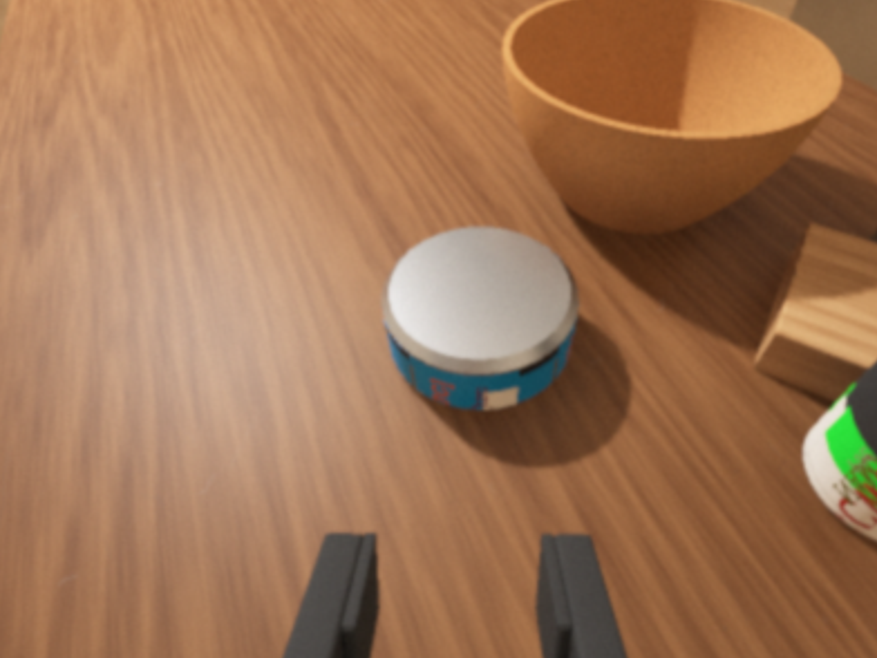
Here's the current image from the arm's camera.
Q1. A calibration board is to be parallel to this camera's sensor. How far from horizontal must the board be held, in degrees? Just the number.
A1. 39

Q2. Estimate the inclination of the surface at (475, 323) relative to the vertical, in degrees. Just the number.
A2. 90

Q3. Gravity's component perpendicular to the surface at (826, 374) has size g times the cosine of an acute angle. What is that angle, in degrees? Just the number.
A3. 90

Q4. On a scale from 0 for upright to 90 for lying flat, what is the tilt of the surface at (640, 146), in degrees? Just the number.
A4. 6

